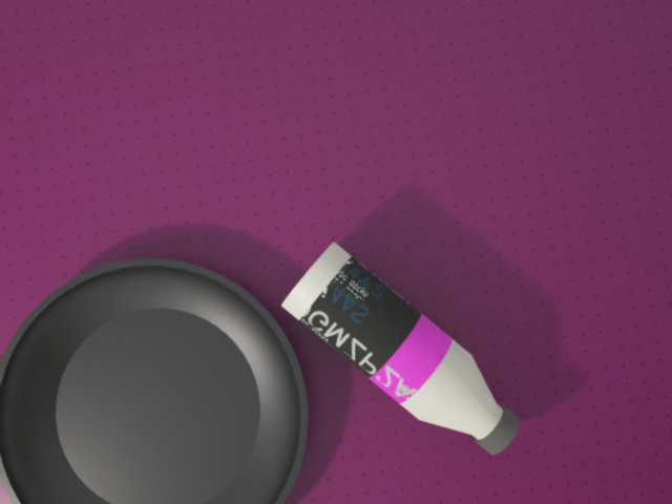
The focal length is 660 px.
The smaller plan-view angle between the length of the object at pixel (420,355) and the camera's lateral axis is 39°.
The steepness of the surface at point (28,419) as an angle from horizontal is 32°.
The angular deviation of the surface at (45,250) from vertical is 90°.
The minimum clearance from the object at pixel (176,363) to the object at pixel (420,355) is 1 centimeter.
